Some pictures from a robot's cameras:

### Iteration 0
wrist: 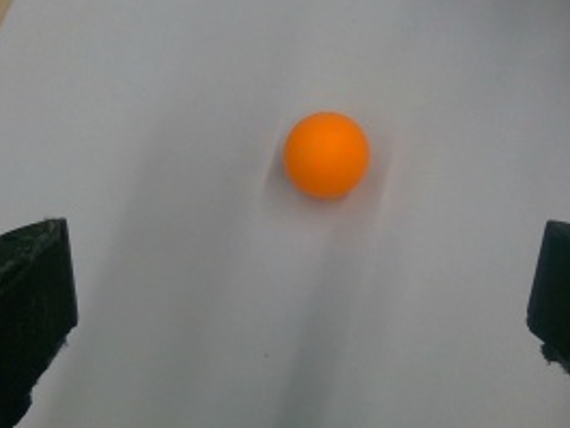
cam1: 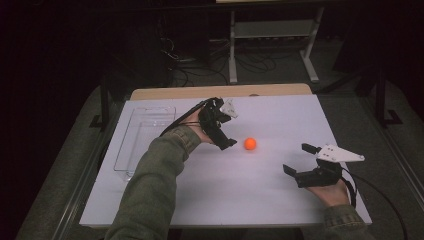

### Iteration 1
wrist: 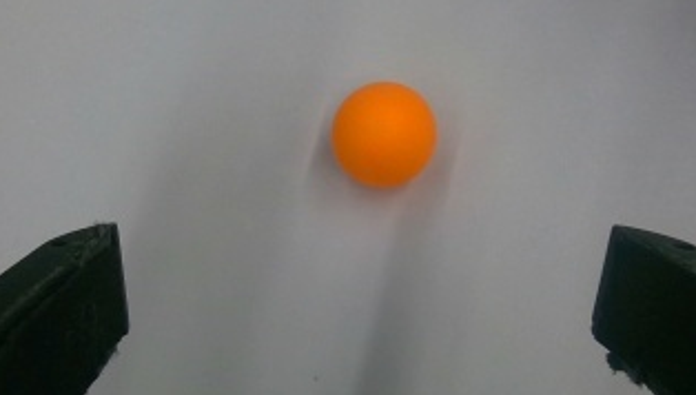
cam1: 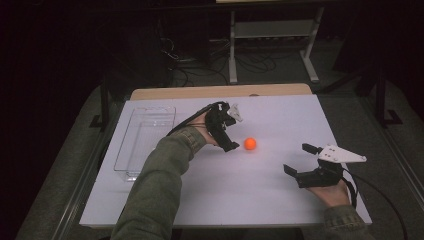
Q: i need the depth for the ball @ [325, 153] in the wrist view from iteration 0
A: Roughly 8.3 in.
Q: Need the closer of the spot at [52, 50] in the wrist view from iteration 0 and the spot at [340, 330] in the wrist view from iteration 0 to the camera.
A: The spot at [340, 330] in the wrist view from iteration 0 is closer to the camera.
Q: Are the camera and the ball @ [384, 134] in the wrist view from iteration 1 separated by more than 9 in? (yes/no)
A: No
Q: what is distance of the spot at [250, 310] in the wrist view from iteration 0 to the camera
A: It's roughly 9.2 in from the lens.
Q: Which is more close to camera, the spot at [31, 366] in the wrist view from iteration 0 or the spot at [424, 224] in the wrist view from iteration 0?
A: The spot at [31, 366] in the wrist view from iteration 0 is closer.
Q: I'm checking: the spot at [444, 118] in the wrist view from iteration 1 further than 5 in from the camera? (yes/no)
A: Yes
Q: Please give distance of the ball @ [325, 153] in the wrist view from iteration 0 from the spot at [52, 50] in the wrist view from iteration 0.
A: Best guess: 8.7 in.
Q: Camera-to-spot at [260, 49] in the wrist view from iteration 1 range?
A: Close to 9.4 in.
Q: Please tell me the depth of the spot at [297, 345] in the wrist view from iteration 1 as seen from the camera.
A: The camera is 7.7 in from the spot at [297, 345] in the wrist view from iteration 1.
